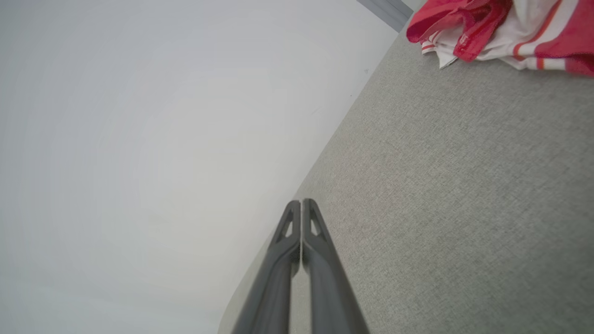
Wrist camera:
point (366, 142)-the garment at (501, 28) closer to camera: the garment at (501, 28)
range the garment at (501, 28) to point (435, 262): 18.1 centimetres
farther from viewpoint point (462, 83) vs point (427, 242): point (462, 83)
distance from point (323, 60) to point (126, 163): 51.5 centimetres
point (126, 163) camera distance: 52.9 centimetres
which farther point (435, 262) or point (323, 60): point (323, 60)
depth at point (226, 47): 47.7 centimetres
measured distance point (427, 242) to point (226, 47): 49.8 centimetres
